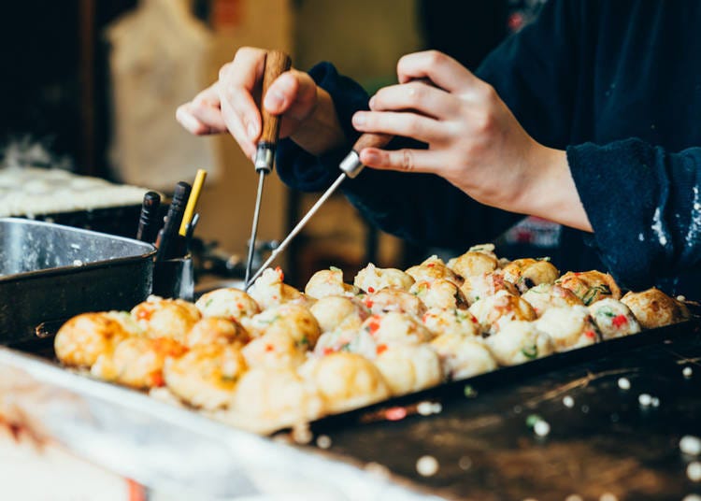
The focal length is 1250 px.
- real length of the browned takoyaki ball at (655, 308) (centimeters): 4.4
- range to the browned takoyaki ball at (655, 308) (centimeters): 77.7
- sensor-to-pale takoyaki ball at (272, 401) distance (centimeters): 62.1
- the takoyaki ball at (137, 362) overall length (centimeters): 5.3
- the pale takoyaki ball at (272, 401) actual length (centimeters): 5.3
- farther item, the wooden-handled pick at (266, 140) vs the takoyaki ball at (137, 362): wooden-handled pick
